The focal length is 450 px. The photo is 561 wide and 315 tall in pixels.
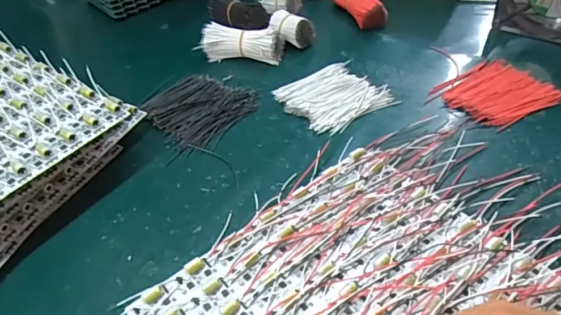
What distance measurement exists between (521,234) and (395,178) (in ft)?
0.334

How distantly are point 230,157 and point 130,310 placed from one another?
16.2 centimetres

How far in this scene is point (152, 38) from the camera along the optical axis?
0.577 meters

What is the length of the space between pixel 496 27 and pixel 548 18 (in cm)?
5.7

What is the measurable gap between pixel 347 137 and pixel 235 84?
14.5 centimetres

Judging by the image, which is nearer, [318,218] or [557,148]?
[318,218]

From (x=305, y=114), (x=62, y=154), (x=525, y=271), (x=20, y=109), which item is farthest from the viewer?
(x=305, y=114)

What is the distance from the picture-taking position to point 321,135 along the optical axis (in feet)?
1.432

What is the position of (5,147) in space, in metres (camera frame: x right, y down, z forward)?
(-0.215, -0.008, 0.352)

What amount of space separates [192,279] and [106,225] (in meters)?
0.094

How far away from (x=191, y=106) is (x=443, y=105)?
0.255 metres

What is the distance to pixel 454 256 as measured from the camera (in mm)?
324

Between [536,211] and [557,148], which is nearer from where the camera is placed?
[536,211]

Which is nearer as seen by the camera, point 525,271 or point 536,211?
point 525,271

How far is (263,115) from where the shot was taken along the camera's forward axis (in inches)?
18.21

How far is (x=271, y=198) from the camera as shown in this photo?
1.257 ft

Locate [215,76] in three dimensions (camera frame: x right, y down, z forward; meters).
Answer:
(-0.073, -0.092, 0.509)

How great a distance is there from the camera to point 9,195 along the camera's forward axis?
32.6 centimetres

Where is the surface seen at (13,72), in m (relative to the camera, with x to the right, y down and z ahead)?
(-0.252, -0.081, 0.426)

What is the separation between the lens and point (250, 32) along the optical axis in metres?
0.522

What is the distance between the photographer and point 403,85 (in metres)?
0.488

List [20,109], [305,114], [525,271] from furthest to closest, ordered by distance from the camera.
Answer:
[305,114]
[20,109]
[525,271]

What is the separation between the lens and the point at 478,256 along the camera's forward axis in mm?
323
